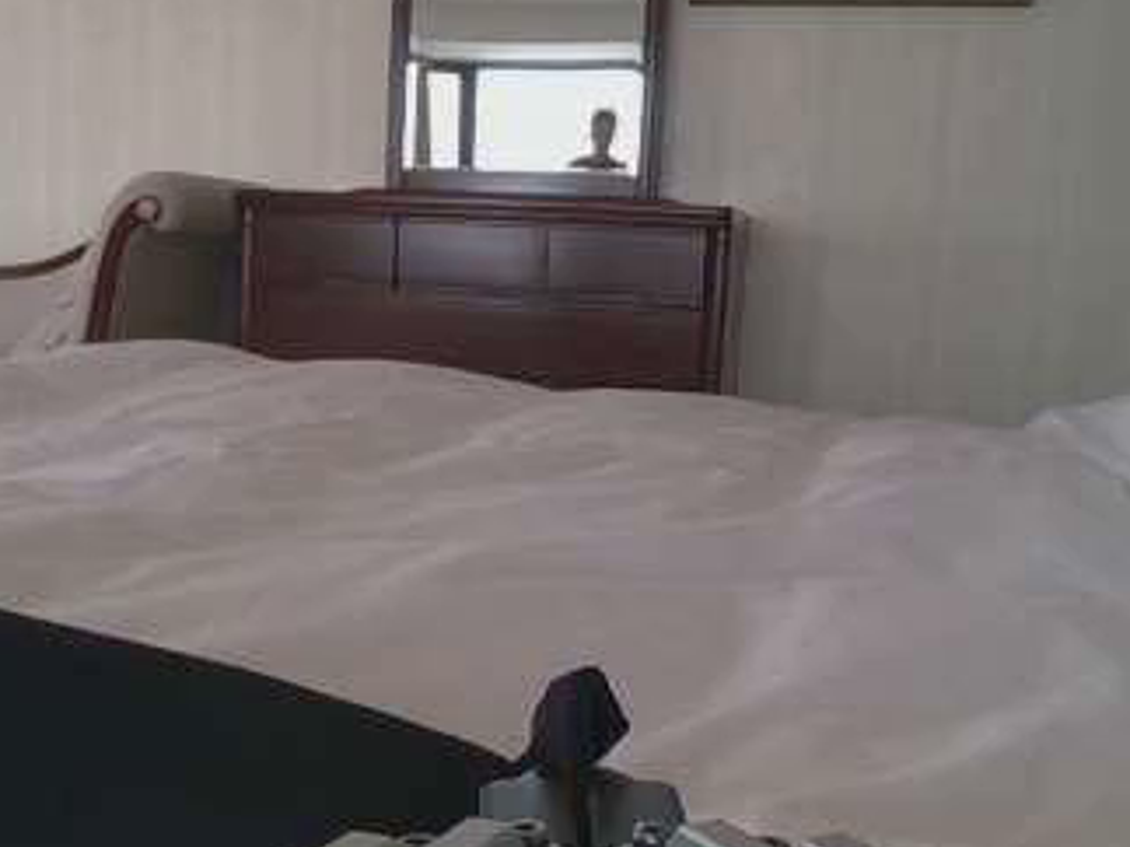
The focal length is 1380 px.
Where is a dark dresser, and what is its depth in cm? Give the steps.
Pixel: (526, 288)
Edge pixels: (243, 278), (732, 299)
Apparent size = √((732 − 243)² + (299 − 278)²) = 489 px
Actual size ≈ 113.4 cm
Depth = focal length × actual size / apparent size = 1380 × 113.4 / 489 = 320.0 cm
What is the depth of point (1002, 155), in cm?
321.4
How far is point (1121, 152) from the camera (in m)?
3.148
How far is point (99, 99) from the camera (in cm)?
373.6
